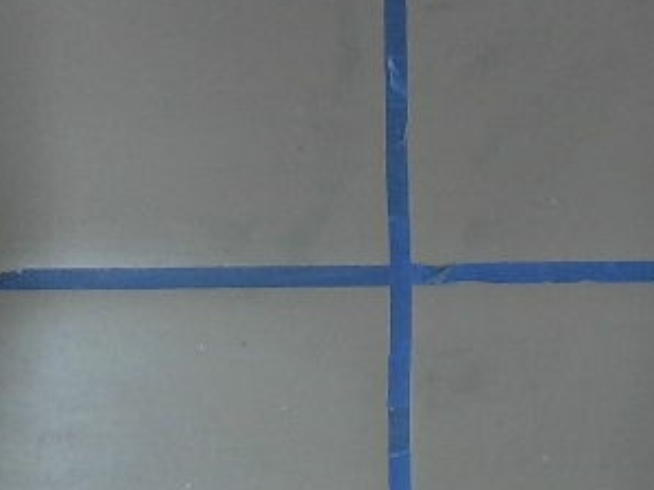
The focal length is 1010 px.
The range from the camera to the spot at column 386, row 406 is 47.3 centimeters.
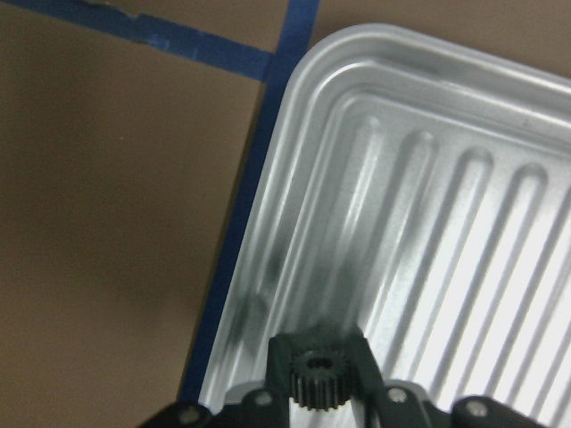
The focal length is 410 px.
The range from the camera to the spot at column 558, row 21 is 13.8 centimeters.
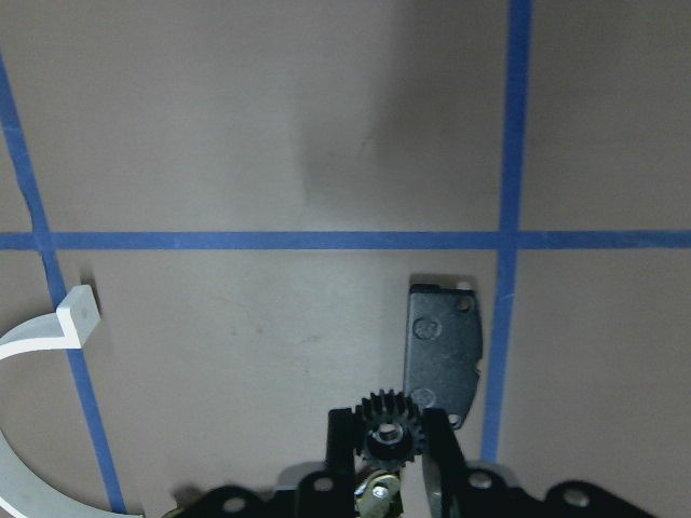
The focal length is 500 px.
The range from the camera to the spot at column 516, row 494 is 11.4 centimeters.
